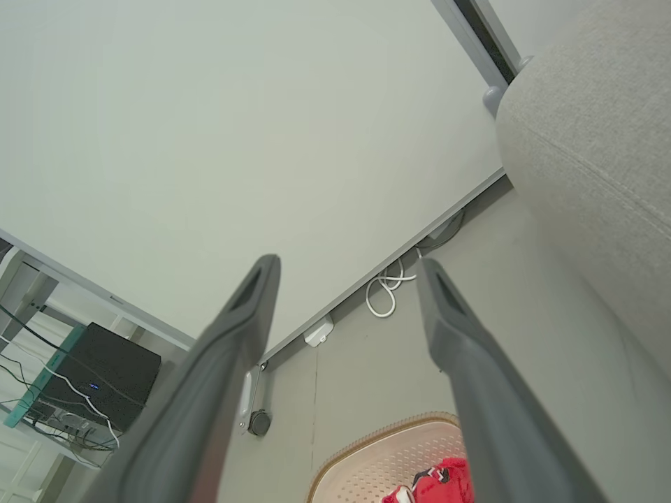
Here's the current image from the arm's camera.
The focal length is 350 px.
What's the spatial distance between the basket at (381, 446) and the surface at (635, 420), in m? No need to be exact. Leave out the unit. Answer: 0.32
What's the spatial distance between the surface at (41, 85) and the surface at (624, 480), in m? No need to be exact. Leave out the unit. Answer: 1.06
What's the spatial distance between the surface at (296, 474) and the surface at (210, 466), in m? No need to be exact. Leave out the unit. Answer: 0.84
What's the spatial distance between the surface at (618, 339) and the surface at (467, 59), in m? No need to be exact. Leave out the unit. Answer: 0.53
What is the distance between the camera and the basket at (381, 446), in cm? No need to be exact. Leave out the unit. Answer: 48
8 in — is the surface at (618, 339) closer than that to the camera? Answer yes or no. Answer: no
